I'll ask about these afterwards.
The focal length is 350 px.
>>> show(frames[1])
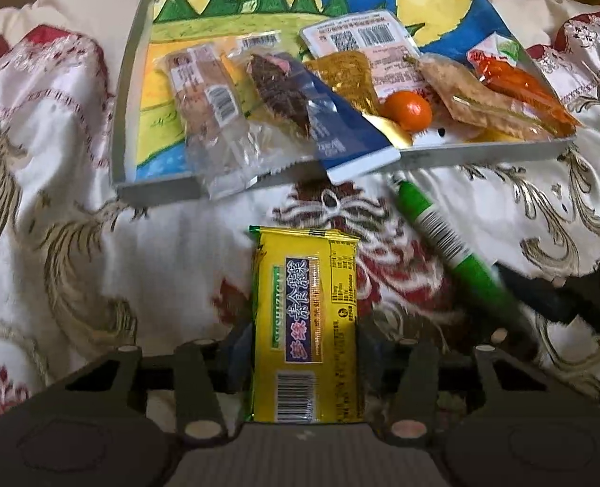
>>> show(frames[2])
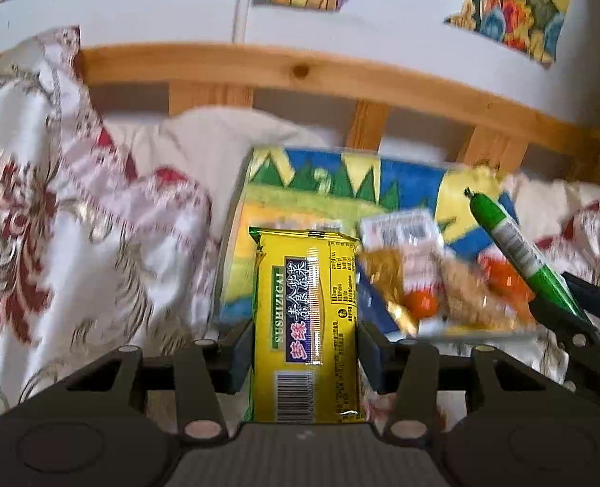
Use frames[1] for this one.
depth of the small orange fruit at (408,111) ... 21.2 cm
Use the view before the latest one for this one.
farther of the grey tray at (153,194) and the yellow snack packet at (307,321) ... the grey tray
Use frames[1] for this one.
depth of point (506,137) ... 21.7 cm
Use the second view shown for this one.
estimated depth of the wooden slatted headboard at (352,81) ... 43.3 cm
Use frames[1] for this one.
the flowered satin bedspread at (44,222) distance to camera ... 15.1 cm
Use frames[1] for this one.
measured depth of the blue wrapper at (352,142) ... 19.1 cm
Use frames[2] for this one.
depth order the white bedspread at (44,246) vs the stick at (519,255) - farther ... the white bedspread
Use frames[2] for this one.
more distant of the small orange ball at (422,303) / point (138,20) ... point (138,20)
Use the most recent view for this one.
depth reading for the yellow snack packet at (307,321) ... 14.9 cm
